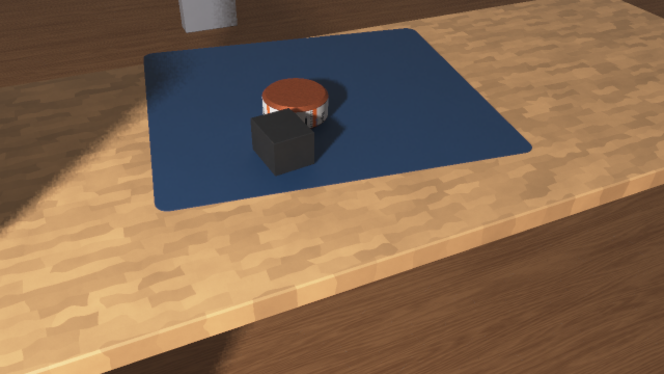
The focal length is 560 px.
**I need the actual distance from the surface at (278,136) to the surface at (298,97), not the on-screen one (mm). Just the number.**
108

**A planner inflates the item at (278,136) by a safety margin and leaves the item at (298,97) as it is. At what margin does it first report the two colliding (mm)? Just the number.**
13

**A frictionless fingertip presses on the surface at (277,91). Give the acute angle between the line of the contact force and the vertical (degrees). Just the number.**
0

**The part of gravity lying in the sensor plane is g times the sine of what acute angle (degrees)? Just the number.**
52

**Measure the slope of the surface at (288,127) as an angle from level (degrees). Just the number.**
0

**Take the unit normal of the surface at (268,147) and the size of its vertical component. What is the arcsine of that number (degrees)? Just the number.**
1

